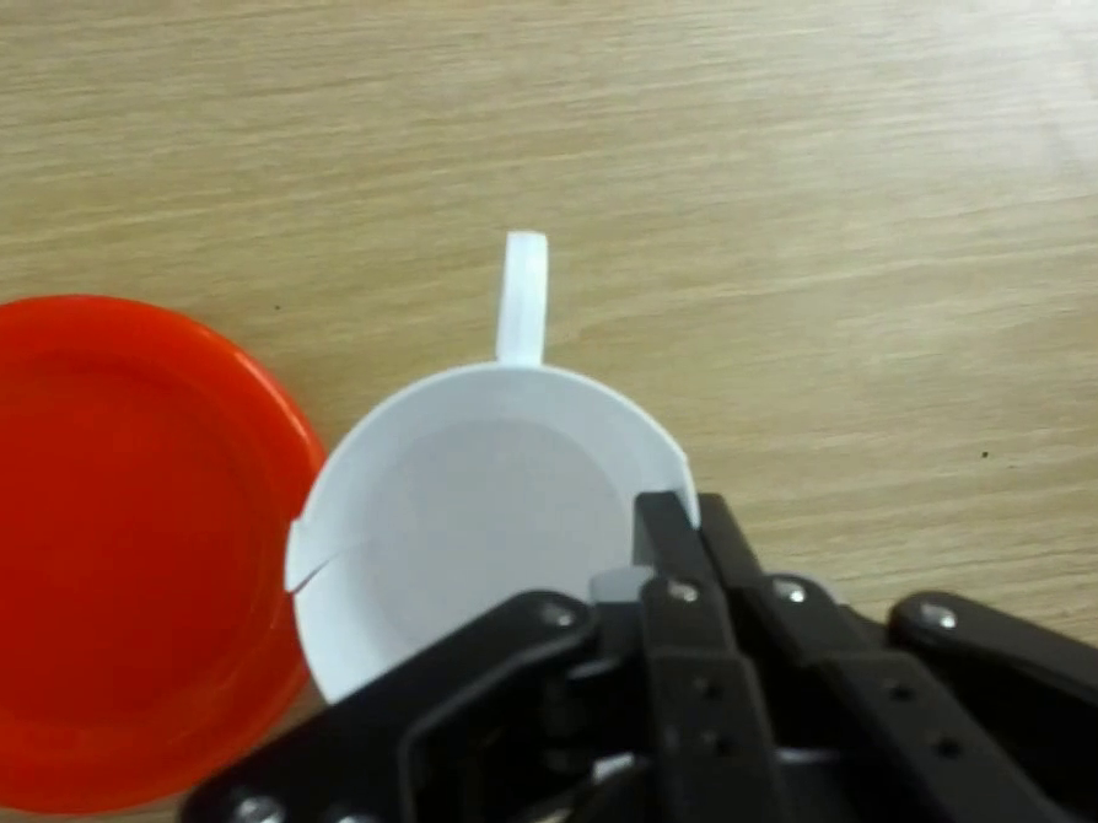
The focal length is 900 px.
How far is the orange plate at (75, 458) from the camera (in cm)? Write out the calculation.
Physical span ≈ 13.6 cm
Edges: (40, 811), (80, 296)
Apparent span = √((80 − 40)² + (811 − 296)²) = 517 px
Depth = focal length × physical span ÷ apparent span = 900 × 13.6 ÷ 517 = 23.7 cm
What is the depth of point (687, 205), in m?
0.27
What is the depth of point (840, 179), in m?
0.27
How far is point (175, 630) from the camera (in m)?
0.24
